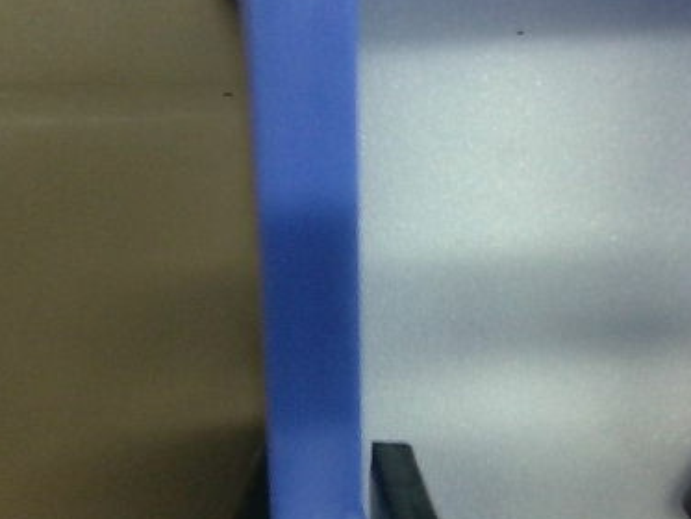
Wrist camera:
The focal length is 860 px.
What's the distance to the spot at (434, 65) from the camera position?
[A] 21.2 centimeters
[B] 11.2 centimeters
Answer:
[A] 21.2 centimeters
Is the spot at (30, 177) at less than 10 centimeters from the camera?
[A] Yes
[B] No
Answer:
[B] No
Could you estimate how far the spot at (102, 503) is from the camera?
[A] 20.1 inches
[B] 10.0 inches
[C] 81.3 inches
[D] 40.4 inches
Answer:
[B] 10.0 inches
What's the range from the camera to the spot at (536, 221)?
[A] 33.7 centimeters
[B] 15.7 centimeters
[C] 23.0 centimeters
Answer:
[C] 23.0 centimeters
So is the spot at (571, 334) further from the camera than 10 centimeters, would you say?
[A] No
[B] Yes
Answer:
[B] Yes
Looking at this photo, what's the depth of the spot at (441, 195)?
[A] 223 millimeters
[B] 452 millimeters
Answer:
[A] 223 millimeters
